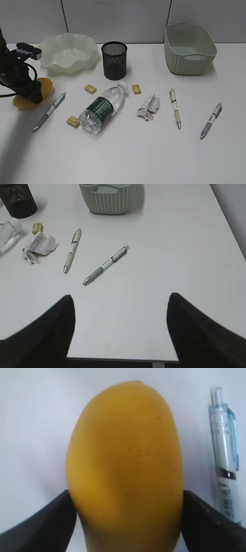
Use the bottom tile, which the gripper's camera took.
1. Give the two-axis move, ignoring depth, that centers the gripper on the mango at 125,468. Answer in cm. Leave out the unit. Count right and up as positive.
-0.2, +4.1
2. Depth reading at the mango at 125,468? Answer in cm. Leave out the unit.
8.1
